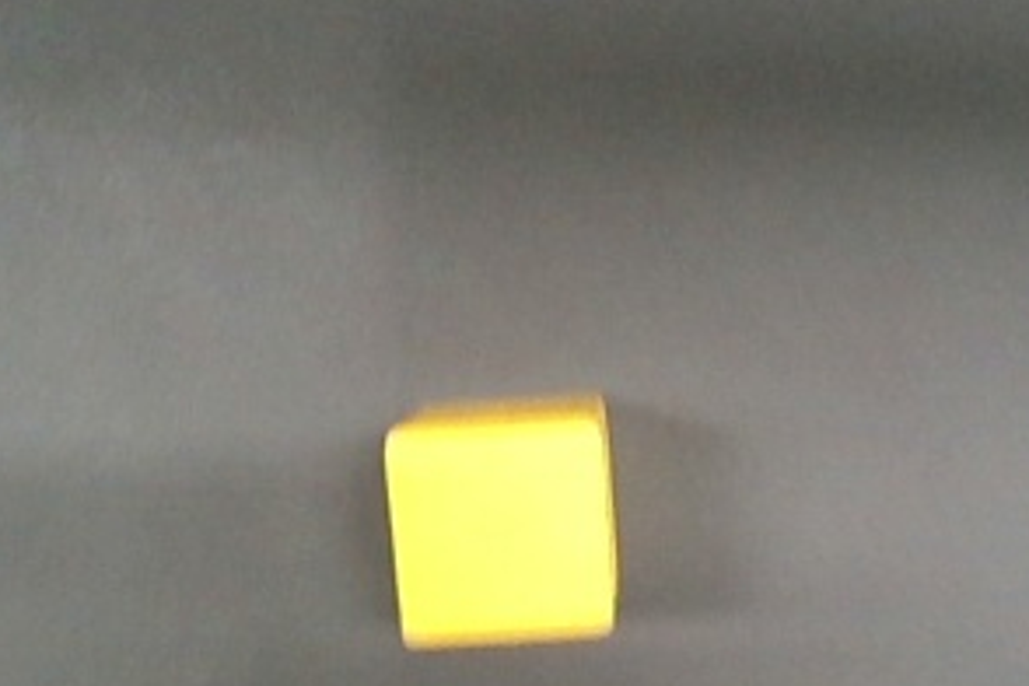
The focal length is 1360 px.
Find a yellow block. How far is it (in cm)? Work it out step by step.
Position in the image: (498, 484)
Opposite edges: (393, 530), (613, 515)
Size in pixels = sqrt((613 - 393)**2 + (530 - 515)**2) = 221 px
Real size ~ 5.0 cm
Distance from the camera = focal length * real size / size in pixels = 1360 * 5.0 / 221 = 30.8 cm
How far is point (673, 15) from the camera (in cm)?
34.8
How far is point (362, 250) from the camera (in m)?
0.35
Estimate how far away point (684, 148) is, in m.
0.35
